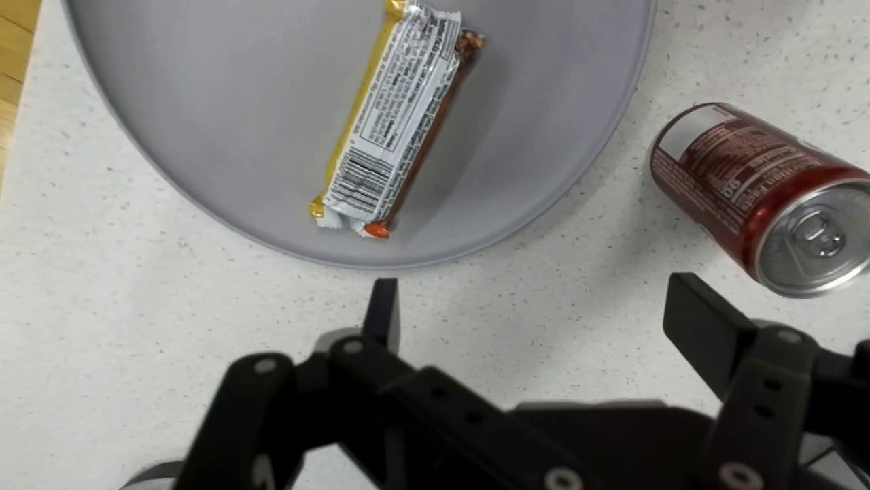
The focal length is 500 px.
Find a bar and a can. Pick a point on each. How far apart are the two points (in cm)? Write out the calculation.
Bar: pixel (395, 122), depth ≈ 23.6 cm
Can: pixel (754, 184), depth ≈ 20.2 cm
Gap in the image plane ≈ 15.3 cm
Depth gap = 23.6 - 20.2 = 3.4 cm
Straight-line distance = √(gap in the image plane² + depth gap²) = √(15.3² + 3.4²) = 15.7 cm
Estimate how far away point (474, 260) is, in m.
0.315
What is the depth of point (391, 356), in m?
0.107
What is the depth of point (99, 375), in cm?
34.9
